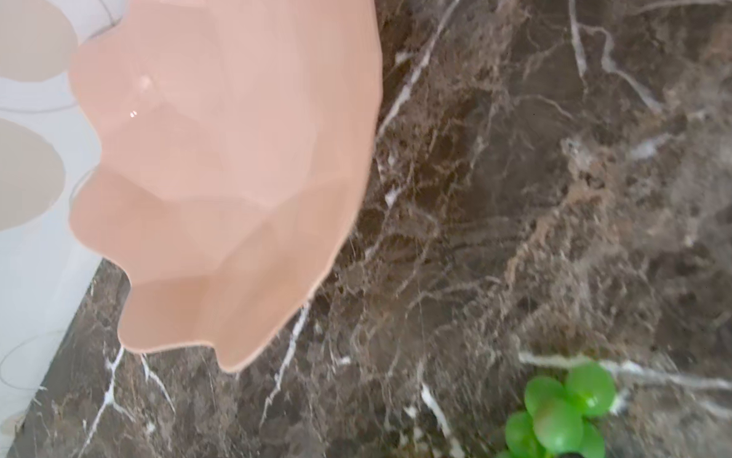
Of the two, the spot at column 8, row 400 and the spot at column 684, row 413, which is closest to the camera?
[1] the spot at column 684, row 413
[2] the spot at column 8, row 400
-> 1
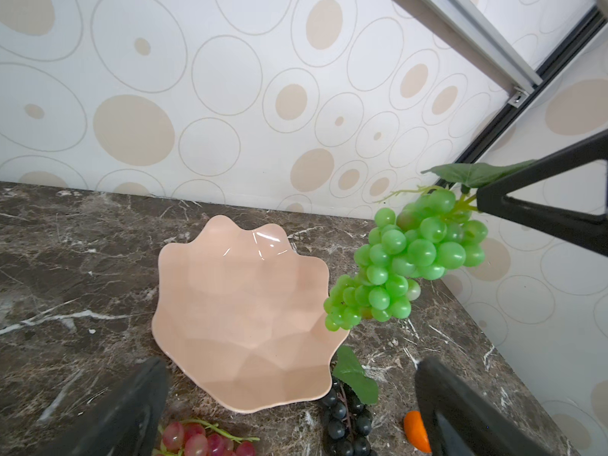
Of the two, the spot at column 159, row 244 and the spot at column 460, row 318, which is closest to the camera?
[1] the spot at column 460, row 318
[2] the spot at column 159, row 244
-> 2
